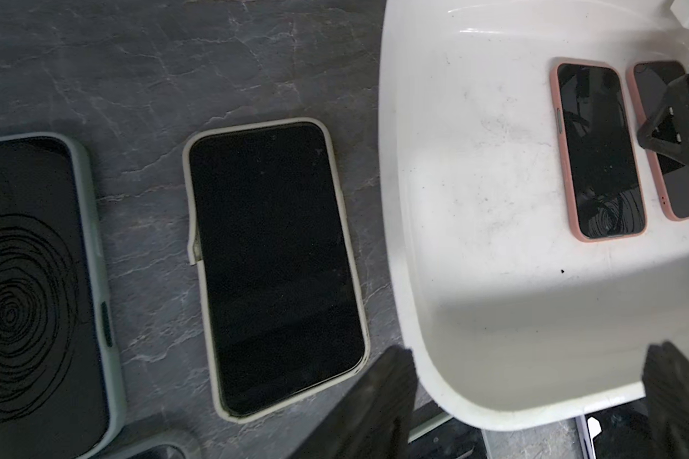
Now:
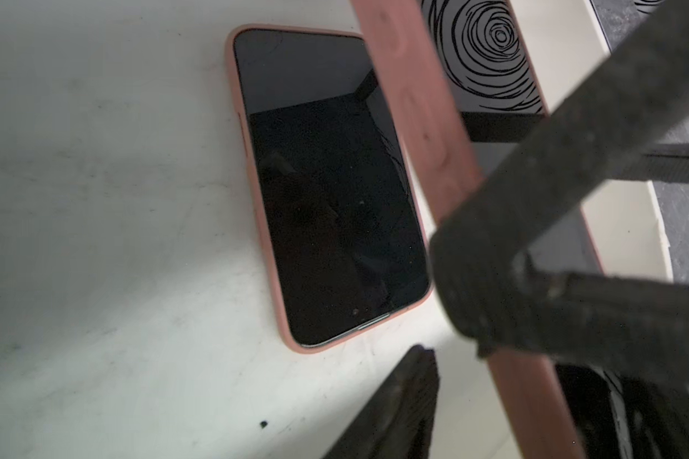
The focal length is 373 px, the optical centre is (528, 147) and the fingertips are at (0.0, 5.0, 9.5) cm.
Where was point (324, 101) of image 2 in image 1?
[593, 111]
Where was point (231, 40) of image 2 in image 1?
[555, 69]
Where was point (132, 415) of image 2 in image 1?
[517, 243]
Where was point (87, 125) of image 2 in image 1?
[504, 108]
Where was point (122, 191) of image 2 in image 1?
[515, 140]
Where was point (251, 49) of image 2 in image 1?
[563, 75]
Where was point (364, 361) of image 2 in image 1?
[605, 259]
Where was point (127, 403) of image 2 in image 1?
[516, 237]
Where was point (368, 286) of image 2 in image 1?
[612, 216]
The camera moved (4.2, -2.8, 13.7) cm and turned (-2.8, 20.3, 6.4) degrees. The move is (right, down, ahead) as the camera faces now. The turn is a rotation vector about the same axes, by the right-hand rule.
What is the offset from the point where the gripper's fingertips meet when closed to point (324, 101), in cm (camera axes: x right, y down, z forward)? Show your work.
Same point in image 1: (593, 111)
Lens distortion: small
Without the rotation = (593, 111) rotated by (2.8, -20.3, -6.4) degrees = (454, 93)
Parallax in x = 454 − 324 = 130 px
Pixels from centre = 454 − 528 = -74 px
Depth = (focal length × move right − pixels from centre × move ahead) / parallax = (373 × 4.2 − (-74) × 13.7) / 130 = (1566.6 − (-1013.8)) / 130 = 2580.4 / 130 = 19.8 cm
Right of the camera ≈ -10.9 cm
Down from the camera ≈ -2.3 cm
From the fingertips = (right, down, depth) − fingertips = (-10.9, -2.3, 19.8) − (0.0, 5.0, 9.5) = (-10.9, -7.3, 10.3) cm
Is that point where the fingertips would close? no
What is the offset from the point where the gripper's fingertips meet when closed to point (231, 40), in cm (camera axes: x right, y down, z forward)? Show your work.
Same point in image 1: (555, 69)
Lens distortion: small
Without the rotation = (555, 69) rotated by (2.8, -20.3, -6.4) degrees = (409, 51)
Parallax in x = 409 − 231 = 178 px
Pixels from centre = 409 − 528 = -119 px
Depth = (focal length × move right − pixels from centre × move ahead) / parallax = (373 × 4.2 − (-119) × 13.7) / 178 = (1566.6 − (-1630.3)) / 178 = 3196.9 / 178 = 18.0 cm
Right of the camera ≈ -14.4 cm
Down from the camera ≈ -4.8 cm
From the fingertips = (right, down, depth) − fingertips = (-14.4, -4.8, 18.0) − (0.0, 5.0, 9.5) = (-14.4, -9.8, 8.5) cm
Is that point where the fingertips would close? no
